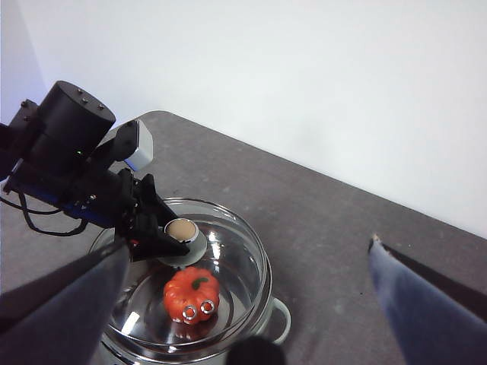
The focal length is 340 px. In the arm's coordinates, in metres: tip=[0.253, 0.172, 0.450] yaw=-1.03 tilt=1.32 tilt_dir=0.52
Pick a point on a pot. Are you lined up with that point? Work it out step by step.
Pot: pixel (190, 345)
Where the gripper would land, going straight down: below the picture
Offset right in the picture ~ -0.038 m
Offset up in the picture ~ 0.121 m
Picture right, in the arm's axes = (cos(yaw), sin(yaw)) = (cos(-1.03), sin(-1.03)) = (0.515, -0.857)
Picture up, in the arm's axes = (-sin(yaw), cos(yaw)) = (0.857, 0.515)
Move = offset right * picture right + offset up * picture up = -0.038 * (0.515, -0.857) + 0.121 * (0.857, 0.515) = (0.084, 0.095) m
Target = tip + move = (0.253, 0.172) + (0.084, 0.095) = (0.337, 0.267) m
Distance to move = sqrt(0.084**2 + 0.095**2) = 0.127 m
Lined up (within 0.02 m)? 0.127 >= 0.02, so no
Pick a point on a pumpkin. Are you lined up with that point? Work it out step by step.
Pumpkin: pixel (192, 299)
Where the gripper would land, going straight down: below the picture
Offset right in the picture ~ -0.048 m
Offset up in the picture ~ 0.204 m
Picture right, in the arm's axes = (cos(yaw), sin(yaw)) = (cos(-1.03), sin(-1.03)) = (0.515, -0.857)
Picture up, in the arm's axes = (-sin(yaw), cos(yaw)) = (0.857, 0.515)
Move = offset right * picture right + offset up * picture up = -0.048 * (0.515, -0.857) + 0.204 * (0.857, 0.515) = (0.150, 0.146) m
Target = tip + move = (0.253, 0.172) + (0.150, 0.146) = (0.403, 0.318) m
Distance to move = sqrt(0.150**2 + 0.146**2) = 0.209 m
Lined up (within 0.02 m)? 0.209 >= 0.02, so no
